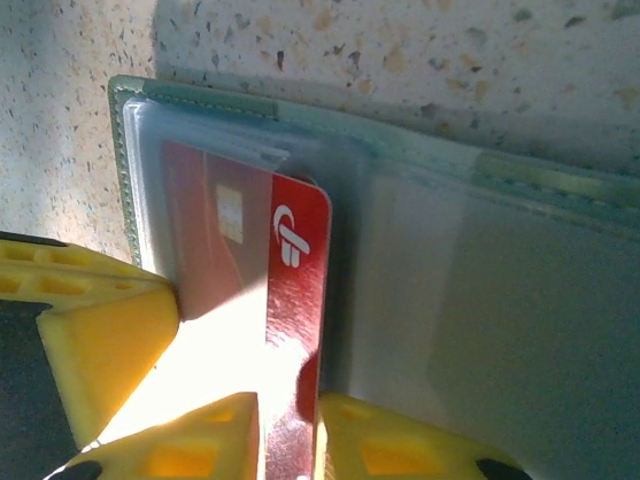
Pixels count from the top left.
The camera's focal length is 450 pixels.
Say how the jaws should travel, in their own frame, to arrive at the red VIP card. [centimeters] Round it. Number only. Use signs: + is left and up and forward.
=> 1, 3, 2
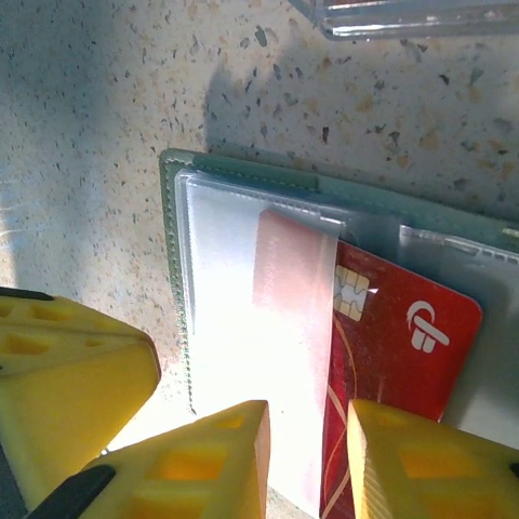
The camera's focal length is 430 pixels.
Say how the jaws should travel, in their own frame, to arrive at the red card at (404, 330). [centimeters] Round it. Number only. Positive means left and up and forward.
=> -2, 2, 0
